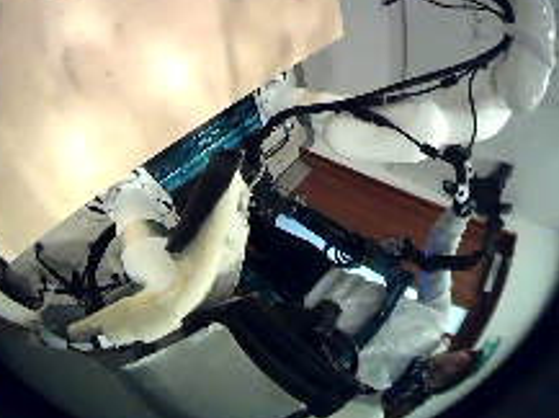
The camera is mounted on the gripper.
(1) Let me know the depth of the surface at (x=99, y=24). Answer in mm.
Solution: Around 115 mm.
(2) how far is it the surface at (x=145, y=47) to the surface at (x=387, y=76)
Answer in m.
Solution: Around 1.242 m.
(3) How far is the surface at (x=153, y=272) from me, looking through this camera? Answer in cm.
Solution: Around 25.5 cm.
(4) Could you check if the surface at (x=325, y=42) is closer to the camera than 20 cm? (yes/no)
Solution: No.
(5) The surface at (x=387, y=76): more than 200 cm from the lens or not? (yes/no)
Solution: No.
